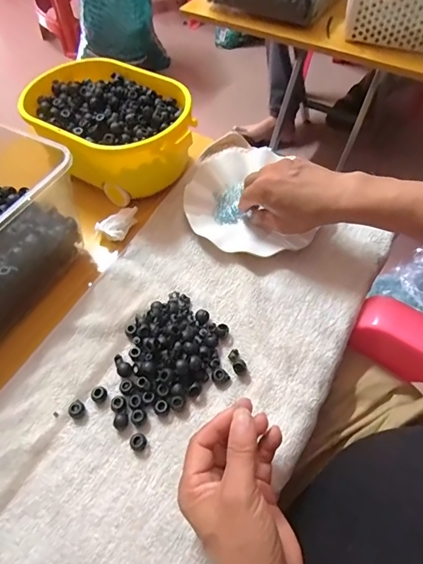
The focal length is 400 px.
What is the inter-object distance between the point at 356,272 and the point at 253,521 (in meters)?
0.314

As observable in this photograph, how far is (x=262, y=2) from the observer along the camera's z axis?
0.804 meters

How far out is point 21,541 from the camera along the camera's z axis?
13.29 inches

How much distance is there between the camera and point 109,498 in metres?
0.352

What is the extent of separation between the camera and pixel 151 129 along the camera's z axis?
51.0 cm

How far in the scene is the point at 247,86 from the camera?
6.280ft

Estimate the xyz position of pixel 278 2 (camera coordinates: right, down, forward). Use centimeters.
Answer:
(13.4, -55.7, 79.1)

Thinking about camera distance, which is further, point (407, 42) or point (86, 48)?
point (86, 48)

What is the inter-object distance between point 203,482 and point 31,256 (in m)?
0.283

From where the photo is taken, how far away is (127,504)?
349mm

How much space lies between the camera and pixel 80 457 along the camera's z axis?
1.227ft

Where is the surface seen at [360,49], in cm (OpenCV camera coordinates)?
(29.2, -45.6, 77.7)

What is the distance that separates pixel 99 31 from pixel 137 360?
154.8 centimetres

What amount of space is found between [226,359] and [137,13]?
1407 mm

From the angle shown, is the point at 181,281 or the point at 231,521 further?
the point at 181,281

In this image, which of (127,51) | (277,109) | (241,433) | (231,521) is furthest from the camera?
(127,51)

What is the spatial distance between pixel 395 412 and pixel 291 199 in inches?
10.15

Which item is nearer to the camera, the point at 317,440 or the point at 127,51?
the point at 317,440

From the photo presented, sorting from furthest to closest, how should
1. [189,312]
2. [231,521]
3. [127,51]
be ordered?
[127,51], [189,312], [231,521]

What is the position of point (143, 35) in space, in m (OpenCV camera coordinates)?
(-0.244, -0.887, 1.427)

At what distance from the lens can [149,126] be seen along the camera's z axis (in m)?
0.512

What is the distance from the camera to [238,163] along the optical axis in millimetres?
571

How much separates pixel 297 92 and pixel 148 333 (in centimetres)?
123.3
